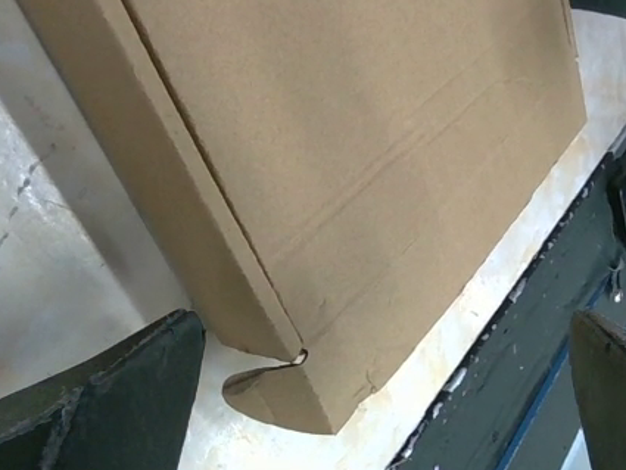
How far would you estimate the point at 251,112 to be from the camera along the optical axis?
0.484ft

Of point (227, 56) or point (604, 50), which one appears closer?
point (227, 56)

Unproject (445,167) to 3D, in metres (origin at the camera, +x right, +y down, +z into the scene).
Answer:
(0.043, -0.022, 0.203)

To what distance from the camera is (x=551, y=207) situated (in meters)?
0.333

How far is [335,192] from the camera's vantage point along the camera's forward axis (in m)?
0.168

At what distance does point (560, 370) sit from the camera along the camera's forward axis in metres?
0.337

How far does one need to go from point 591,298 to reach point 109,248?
30.2 cm

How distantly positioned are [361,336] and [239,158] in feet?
0.206

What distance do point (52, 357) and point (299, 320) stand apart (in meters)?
0.057

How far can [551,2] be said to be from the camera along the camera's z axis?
0.251 m

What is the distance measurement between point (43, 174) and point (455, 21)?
131mm

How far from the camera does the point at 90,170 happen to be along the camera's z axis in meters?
0.156

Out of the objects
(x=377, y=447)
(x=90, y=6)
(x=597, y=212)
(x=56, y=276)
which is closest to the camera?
(x=90, y=6)

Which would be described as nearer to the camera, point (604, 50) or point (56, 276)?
point (56, 276)

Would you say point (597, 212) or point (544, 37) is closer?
point (544, 37)

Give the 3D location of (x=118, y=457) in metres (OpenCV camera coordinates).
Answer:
(-0.031, 0.036, 0.107)

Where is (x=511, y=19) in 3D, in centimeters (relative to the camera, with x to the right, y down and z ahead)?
(7.4, -8.0, 22.9)

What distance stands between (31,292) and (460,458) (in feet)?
0.655

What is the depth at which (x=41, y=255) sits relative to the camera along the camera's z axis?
0.150 meters

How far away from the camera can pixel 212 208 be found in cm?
14.2

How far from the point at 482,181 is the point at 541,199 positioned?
0.123 m

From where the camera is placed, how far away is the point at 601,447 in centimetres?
12.0

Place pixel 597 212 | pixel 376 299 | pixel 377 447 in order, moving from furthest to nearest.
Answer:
pixel 597 212 → pixel 377 447 → pixel 376 299
